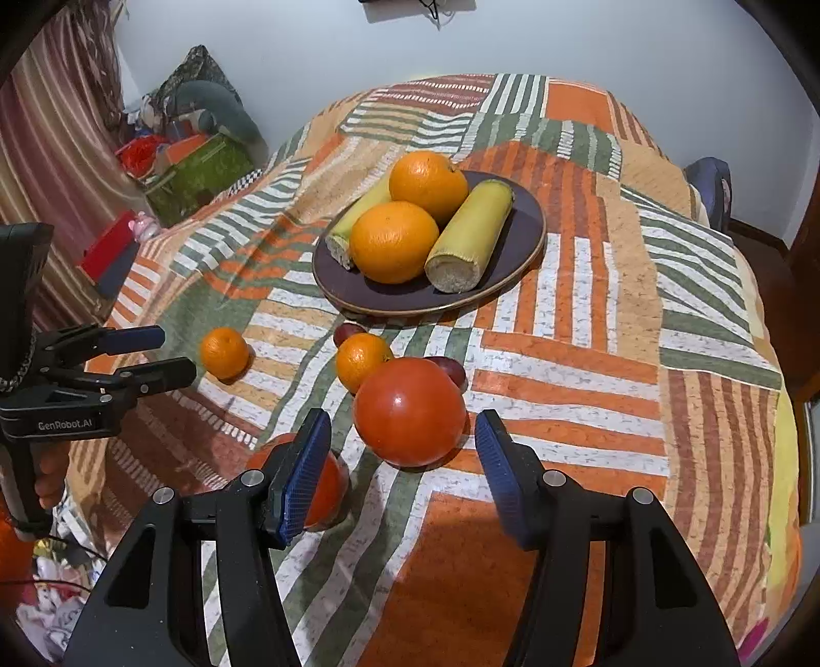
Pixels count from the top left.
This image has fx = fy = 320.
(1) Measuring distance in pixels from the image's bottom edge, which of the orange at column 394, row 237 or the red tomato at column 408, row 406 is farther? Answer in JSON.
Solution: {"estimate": "the orange"}
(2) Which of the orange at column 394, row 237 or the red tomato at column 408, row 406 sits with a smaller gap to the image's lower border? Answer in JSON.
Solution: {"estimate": "the red tomato"}
